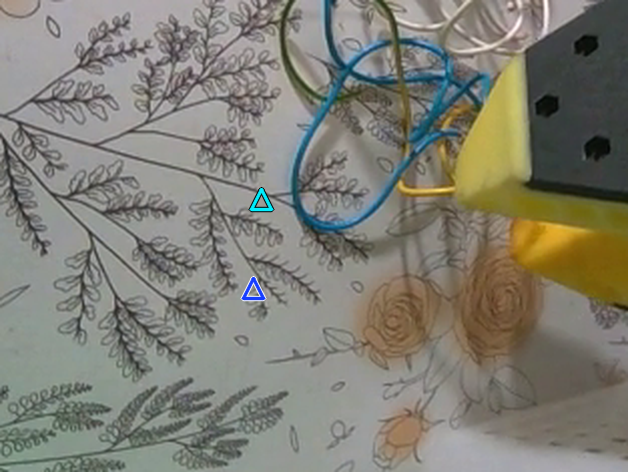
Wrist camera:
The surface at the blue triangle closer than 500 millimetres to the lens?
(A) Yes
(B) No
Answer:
A
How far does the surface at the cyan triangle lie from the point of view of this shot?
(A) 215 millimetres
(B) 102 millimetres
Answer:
A
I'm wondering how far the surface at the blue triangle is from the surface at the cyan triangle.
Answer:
24 millimetres.
